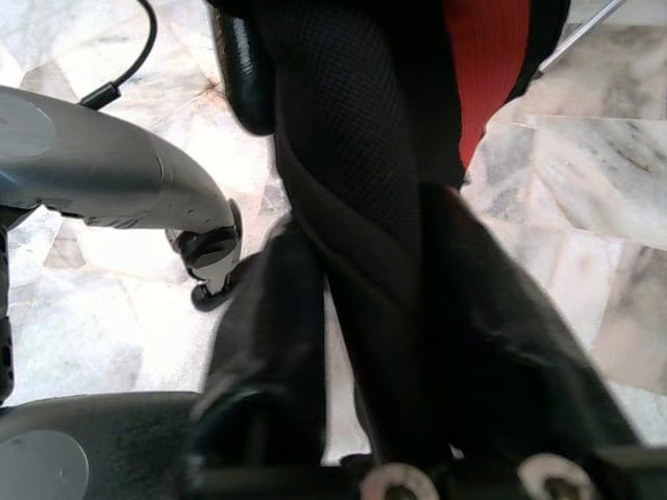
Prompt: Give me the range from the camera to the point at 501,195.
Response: 98.4 cm from the camera.

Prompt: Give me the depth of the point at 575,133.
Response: 103.6 cm or so.

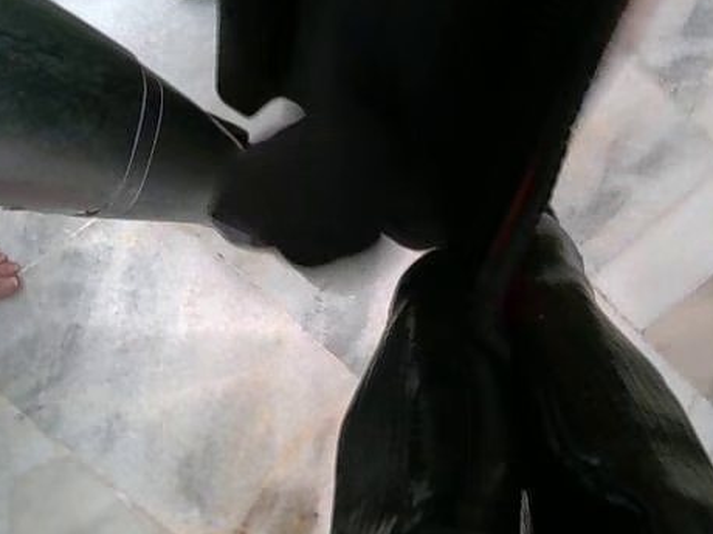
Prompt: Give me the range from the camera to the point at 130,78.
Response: 27.7 cm from the camera.

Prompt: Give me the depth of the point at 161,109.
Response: 29.7 cm or so.

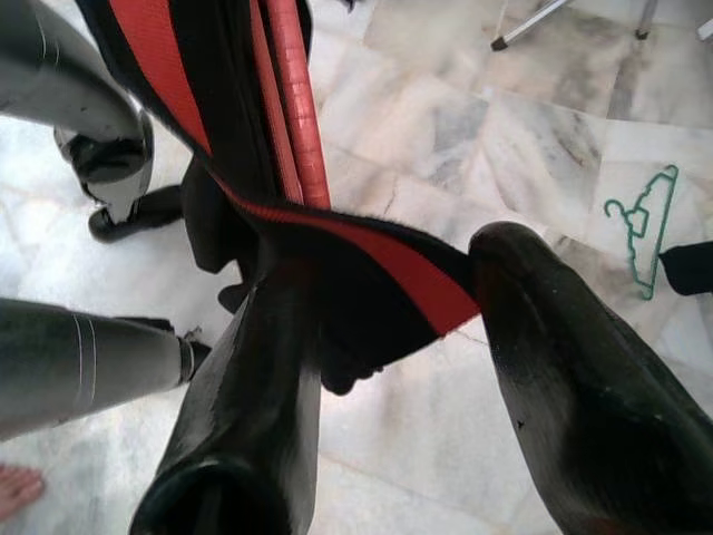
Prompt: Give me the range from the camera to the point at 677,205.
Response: 111.9 cm from the camera.

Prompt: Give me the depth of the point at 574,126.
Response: 110.9 cm or so.

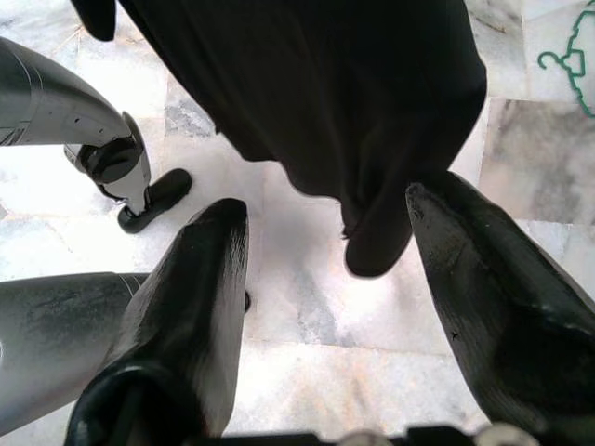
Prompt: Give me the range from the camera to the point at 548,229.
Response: 87.1 cm from the camera.

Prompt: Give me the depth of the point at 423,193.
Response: 8.9 cm or so.

